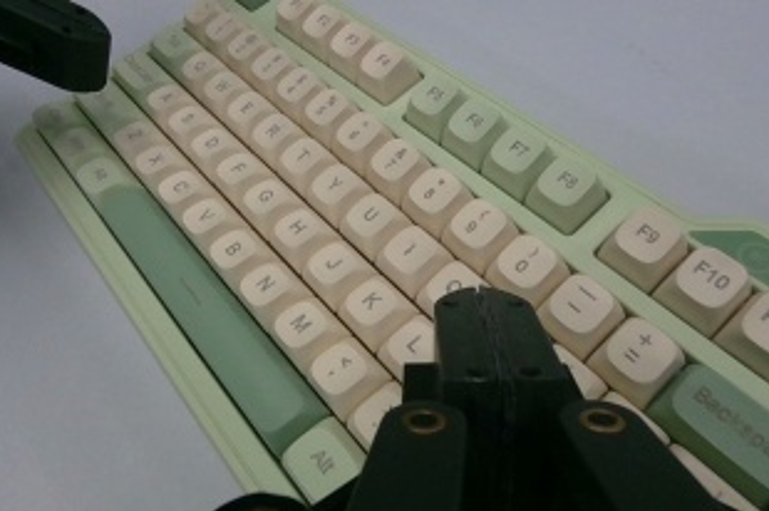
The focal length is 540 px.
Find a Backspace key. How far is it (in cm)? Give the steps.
Location: (747, 435)
Endpoints: (719, 472), (765, 410)
Size in pixels = √((765 - 719)² + (472 - 410)²) = 77 px
Physical size ≈ 1.7 cm
Depth = focal length × physical size / size in pixels = 540 × 1.7 / 77 = 11.9 cm
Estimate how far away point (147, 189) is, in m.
0.20
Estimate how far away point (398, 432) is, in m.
0.07
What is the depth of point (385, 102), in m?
0.20
